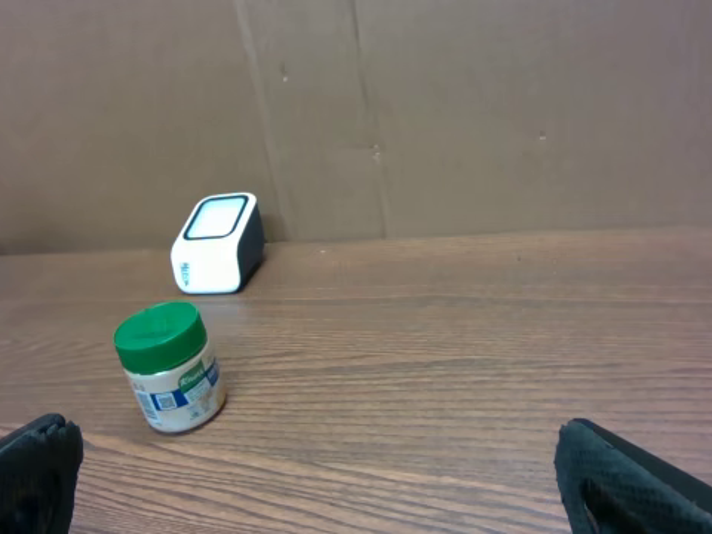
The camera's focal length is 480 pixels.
Input: Need depth of the spot at (441, 334) from the camera. Measure in inches.
Output: roughly 17.1 inches
Input: Estimate depth: the spot at (353, 368). Measure in inches.
Output: roughly 16.1 inches
Input: Depth to the spot at (546, 196), please. Measure in inches.
Output: roughly 22.7 inches
Input: Work out which of the spot at (422, 490) and the spot at (393, 195) is closer to the camera.
Output: the spot at (422, 490)
Input: Tell me how far into the scene the spot at (327, 205) sits, measured from the camera. Measure in inches.
Output: roughly 25.9 inches
Input: Taking 50 inches as the threshold, is the spot at (110, 267) beyond it from the camera? (Y/N)
Output: N
